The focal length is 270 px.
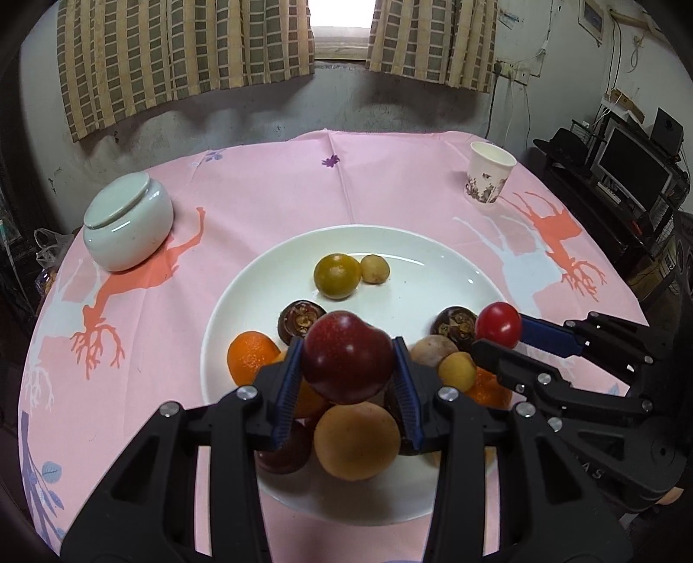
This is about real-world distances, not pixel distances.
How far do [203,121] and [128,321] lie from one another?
2.631 feet

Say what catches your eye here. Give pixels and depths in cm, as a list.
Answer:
- dark red plum (344,357): 9.6 cm

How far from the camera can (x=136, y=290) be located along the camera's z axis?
23.2cm

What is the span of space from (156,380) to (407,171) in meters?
0.42

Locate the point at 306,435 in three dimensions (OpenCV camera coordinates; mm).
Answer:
(-24, 95, 136)

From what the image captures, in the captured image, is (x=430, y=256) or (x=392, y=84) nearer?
(x=430, y=256)

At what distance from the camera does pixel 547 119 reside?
0.86 metres

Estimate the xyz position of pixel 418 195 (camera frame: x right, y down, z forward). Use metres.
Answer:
(0.100, -0.112, 0.352)

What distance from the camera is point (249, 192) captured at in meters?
0.34

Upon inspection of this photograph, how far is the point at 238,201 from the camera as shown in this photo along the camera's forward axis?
0.32 metres

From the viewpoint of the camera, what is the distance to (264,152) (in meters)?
0.42

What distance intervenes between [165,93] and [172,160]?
0.45m

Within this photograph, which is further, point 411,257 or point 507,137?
point 507,137

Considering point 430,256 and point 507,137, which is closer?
point 430,256

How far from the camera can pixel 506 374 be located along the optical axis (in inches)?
4.17

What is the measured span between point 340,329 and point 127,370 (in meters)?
0.23

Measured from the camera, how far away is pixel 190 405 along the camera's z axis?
16.8 centimetres

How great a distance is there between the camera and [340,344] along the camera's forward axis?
9.8 centimetres
